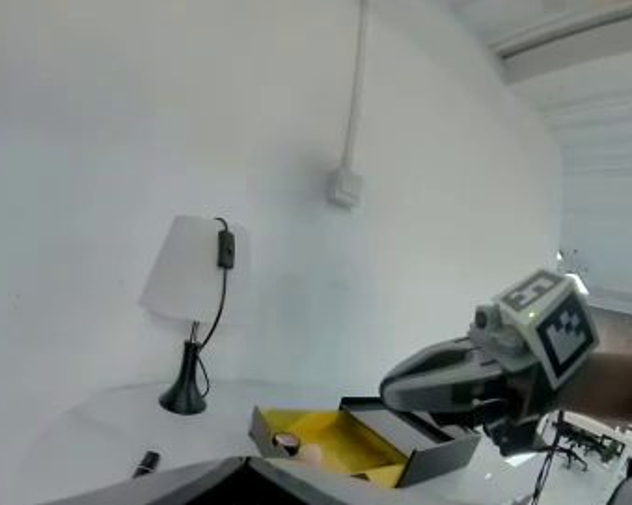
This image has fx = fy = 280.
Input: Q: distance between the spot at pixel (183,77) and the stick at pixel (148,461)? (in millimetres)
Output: 827 mm
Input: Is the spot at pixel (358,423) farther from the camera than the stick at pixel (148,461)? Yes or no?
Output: Yes
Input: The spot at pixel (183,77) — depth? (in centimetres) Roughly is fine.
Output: 64 cm
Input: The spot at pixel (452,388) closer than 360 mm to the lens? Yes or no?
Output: Yes
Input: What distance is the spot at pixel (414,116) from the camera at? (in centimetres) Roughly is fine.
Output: 104 cm
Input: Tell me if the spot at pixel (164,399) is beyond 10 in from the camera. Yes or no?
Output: Yes
